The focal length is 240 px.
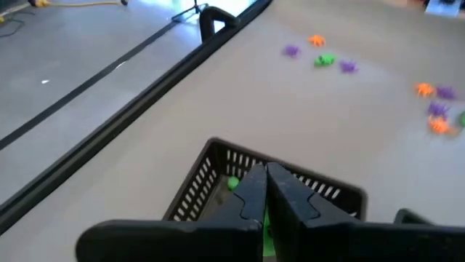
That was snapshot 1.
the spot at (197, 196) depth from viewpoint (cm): 23.2
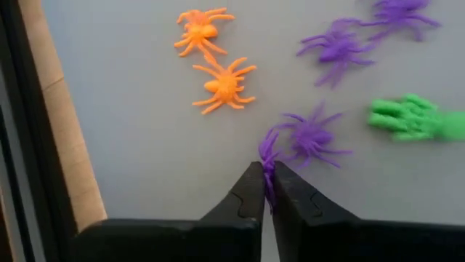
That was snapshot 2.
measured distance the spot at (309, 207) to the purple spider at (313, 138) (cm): 4.6
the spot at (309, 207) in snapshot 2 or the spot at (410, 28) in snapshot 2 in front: spot at (309, 207) in snapshot 2
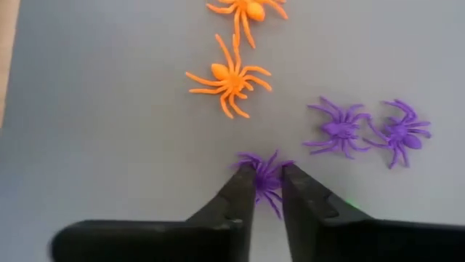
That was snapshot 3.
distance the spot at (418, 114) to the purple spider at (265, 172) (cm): 7.7
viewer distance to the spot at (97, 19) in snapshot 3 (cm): 9.4
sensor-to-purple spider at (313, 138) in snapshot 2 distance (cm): 10.4
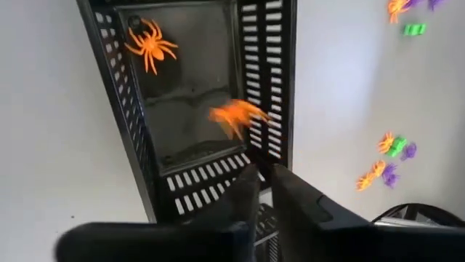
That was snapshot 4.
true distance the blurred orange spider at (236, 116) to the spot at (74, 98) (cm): 12.2
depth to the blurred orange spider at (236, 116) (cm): 21.2
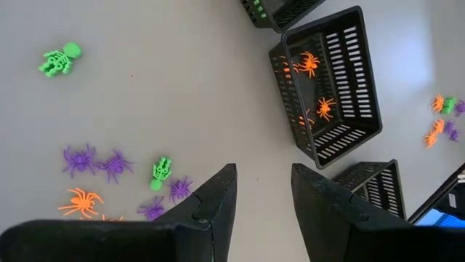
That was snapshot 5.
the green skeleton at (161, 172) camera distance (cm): 25.0
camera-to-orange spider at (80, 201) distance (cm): 22.8
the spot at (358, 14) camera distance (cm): 26.2
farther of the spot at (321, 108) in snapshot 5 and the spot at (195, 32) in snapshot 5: spot at (321, 108) in snapshot 5
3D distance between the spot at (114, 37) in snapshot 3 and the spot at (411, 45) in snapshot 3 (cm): 12.9
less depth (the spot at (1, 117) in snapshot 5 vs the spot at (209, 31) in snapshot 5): spot at (1, 117) in snapshot 5
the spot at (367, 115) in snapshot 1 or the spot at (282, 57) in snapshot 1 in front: spot at (367, 115) in snapshot 1
